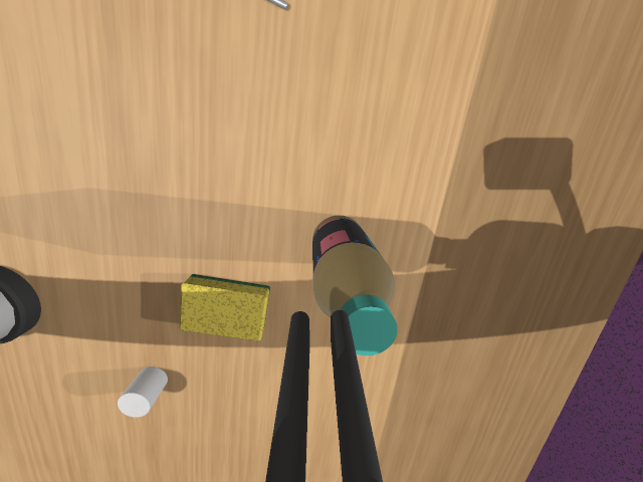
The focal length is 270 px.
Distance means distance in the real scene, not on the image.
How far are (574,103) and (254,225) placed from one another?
1.114 feet

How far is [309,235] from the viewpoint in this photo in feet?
0.96

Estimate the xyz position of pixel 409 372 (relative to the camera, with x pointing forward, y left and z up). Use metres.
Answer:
(0.353, -0.115, -0.172)

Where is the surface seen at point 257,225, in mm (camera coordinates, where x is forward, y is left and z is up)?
(286, 68, 17)

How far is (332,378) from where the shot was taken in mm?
350

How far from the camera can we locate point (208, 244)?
290 mm

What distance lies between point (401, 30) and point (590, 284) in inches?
14.10

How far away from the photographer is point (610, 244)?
31.0cm

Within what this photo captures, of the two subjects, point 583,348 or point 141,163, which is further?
point 583,348

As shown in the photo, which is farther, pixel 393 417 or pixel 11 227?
pixel 393 417

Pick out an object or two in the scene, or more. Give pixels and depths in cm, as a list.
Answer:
- sponge (223, 307): 28.5 cm
- cylinder (143, 392): 30.2 cm
- bottle (354, 282): 16.0 cm

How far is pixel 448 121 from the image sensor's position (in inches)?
10.36

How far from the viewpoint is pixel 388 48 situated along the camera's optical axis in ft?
0.80

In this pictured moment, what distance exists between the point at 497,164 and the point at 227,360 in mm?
381

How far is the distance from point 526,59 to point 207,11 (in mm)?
290

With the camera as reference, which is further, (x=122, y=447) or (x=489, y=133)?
(x=122, y=447)

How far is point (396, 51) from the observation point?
0.24 m

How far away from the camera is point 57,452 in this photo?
1.212ft
